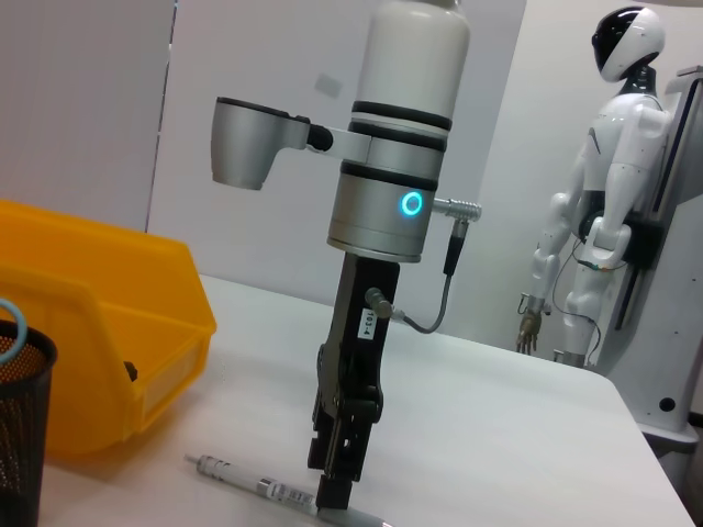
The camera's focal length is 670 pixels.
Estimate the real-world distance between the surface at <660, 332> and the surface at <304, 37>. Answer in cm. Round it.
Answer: 159
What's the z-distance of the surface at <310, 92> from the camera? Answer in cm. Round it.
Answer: 79
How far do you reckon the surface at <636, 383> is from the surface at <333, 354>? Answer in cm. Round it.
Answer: 187
